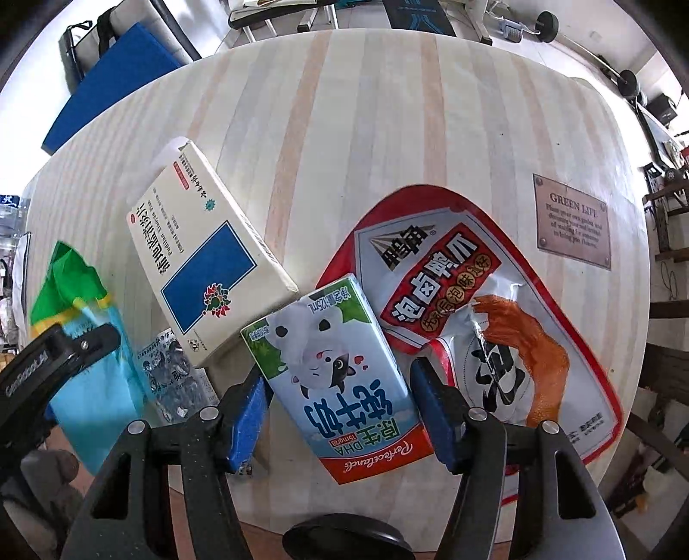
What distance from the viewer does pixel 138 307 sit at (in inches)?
5.37

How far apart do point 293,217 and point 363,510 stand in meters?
0.167

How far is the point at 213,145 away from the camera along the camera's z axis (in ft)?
0.430

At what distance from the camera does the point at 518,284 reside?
106 millimetres

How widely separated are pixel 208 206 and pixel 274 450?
0.132 m

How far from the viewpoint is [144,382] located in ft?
0.437

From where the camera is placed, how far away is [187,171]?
11.8cm

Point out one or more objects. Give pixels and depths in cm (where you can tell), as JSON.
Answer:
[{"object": "bag", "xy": [86, 366]}, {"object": "red snack pouch", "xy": [465, 301], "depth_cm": 10.9}, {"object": "table", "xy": [388, 107], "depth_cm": 11.9}, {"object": "silver blister pack", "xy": [172, 379], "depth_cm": 12.9}, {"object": "small milk carton", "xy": [336, 366], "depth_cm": 9.4}]

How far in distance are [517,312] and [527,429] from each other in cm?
6.2

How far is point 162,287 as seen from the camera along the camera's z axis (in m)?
0.114

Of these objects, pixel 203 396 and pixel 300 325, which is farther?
pixel 203 396

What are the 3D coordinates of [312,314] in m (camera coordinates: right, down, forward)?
(-0.011, 0.008, 0.096)

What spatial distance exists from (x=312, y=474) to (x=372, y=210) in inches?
5.51

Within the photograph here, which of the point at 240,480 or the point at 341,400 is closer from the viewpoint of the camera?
the point at 341,400

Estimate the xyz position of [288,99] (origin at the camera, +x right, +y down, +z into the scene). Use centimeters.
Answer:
(-3.2, -11.4, 12.6)

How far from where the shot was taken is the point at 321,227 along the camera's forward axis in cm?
12.2

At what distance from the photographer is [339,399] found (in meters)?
0.094
